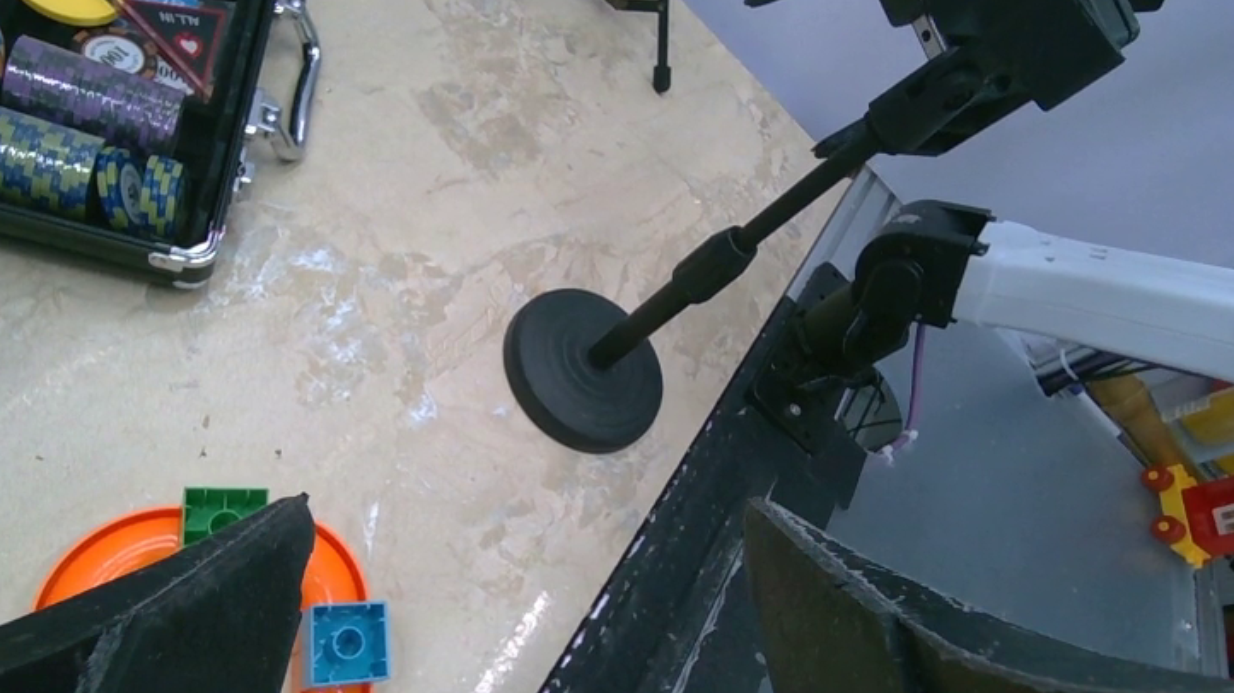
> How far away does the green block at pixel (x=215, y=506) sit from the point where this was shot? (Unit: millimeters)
300 millimeters
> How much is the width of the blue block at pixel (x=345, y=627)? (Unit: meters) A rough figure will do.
0.03 meters
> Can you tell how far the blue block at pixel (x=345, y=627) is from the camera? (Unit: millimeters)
297 millimeters
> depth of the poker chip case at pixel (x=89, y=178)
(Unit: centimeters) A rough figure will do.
31 centimeters
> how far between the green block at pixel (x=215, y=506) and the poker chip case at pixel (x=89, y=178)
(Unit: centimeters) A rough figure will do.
15 centimeters
